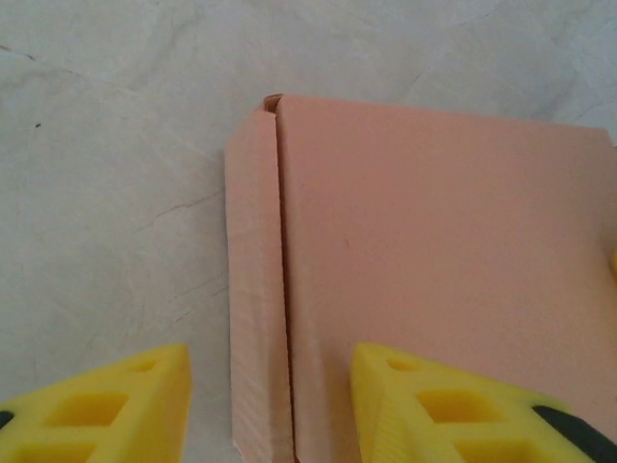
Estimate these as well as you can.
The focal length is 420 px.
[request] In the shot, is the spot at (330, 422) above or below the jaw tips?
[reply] In the shot, the spot at (330, 422) is below the jaw tips.
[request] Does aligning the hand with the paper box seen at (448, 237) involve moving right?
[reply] yes
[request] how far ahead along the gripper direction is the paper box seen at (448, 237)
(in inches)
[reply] Looks like 1.4 in.
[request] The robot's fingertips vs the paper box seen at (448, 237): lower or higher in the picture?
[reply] In the picture, the robot's fingertips appear lower than the paper box seen at (448, 237).
